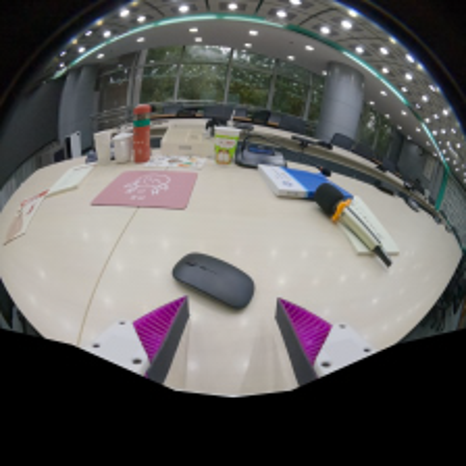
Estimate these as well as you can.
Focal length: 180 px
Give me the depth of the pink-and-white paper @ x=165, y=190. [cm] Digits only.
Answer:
42.4
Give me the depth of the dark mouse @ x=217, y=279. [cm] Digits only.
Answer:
22.1
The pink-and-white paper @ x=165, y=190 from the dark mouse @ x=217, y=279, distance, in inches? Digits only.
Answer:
11.8
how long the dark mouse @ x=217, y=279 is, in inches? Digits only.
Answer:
4.1
